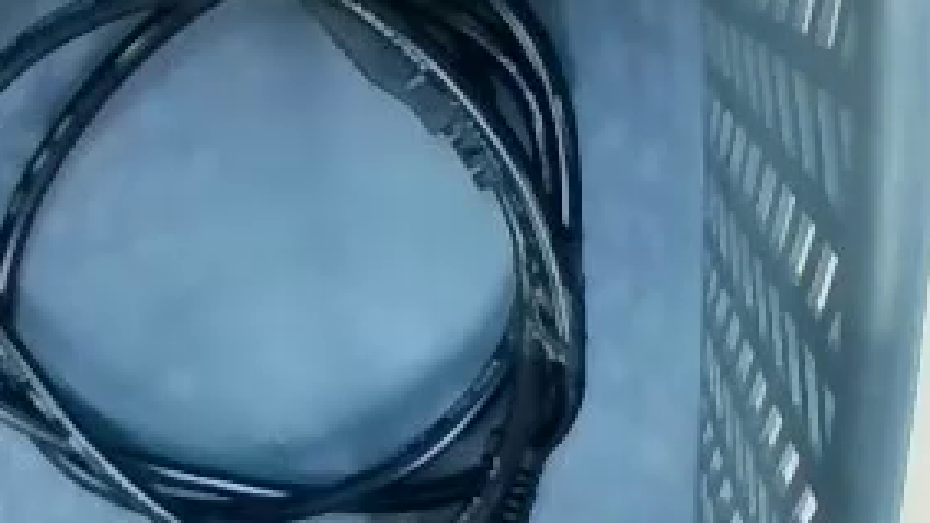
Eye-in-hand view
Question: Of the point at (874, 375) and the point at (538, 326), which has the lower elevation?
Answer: point at (538, 326)

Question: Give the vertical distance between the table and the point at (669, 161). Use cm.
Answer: 0.0

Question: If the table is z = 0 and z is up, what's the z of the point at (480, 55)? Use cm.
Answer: 1.8

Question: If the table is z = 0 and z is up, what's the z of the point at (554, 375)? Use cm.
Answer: 2.9

